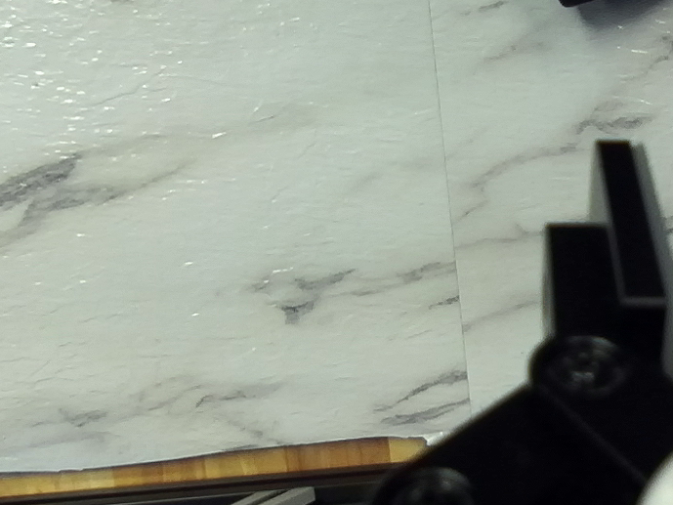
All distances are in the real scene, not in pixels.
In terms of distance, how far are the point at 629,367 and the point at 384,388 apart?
40.3 cm

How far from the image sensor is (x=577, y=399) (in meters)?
0.100

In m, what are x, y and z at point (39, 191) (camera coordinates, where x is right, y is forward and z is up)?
(-0.135, 0.503, 0.029)

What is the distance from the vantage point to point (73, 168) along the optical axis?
0.498m

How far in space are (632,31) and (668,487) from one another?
0.403 metres

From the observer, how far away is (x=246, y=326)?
0.505 meters

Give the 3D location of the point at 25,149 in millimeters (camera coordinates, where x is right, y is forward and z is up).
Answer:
(-140, 499, 48)

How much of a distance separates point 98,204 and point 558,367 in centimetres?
41.8

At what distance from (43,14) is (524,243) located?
24.2 centimetres

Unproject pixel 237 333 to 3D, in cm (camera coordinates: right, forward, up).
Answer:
(-4.4, 50.6, -3.8)

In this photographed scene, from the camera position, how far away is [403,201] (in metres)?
0.479

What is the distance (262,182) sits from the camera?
0.487m

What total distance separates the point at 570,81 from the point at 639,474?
1.262ft

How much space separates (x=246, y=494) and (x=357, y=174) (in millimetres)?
165

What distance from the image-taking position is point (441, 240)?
0.481 metres

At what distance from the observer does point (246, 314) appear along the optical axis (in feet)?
1.650

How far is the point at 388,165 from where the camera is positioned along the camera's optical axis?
1.563 feet

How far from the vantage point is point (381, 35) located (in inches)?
18.21
